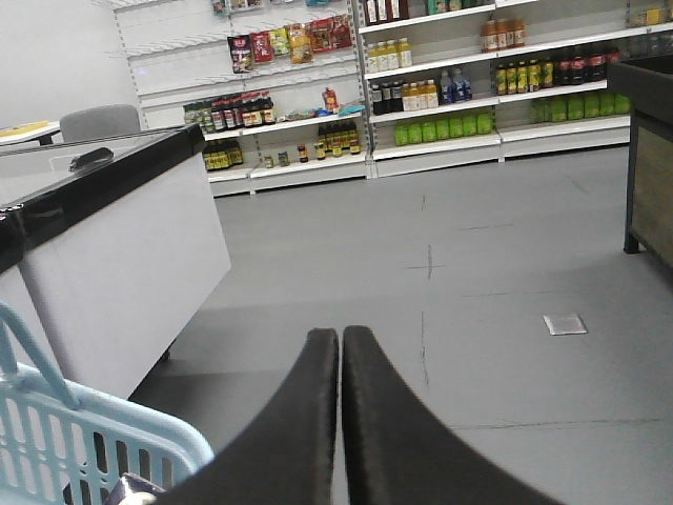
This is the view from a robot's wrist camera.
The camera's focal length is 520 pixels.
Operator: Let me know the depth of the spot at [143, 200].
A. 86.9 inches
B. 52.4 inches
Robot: B
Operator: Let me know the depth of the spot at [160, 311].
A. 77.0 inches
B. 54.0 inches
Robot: B
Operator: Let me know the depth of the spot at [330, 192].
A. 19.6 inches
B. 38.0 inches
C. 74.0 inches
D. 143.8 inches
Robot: D
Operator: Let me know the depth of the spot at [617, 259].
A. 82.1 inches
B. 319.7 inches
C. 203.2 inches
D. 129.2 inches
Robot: A
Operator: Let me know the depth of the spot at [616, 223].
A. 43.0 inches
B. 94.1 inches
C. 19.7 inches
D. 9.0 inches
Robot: B
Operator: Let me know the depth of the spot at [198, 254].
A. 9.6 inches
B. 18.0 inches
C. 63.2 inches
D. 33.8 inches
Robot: C
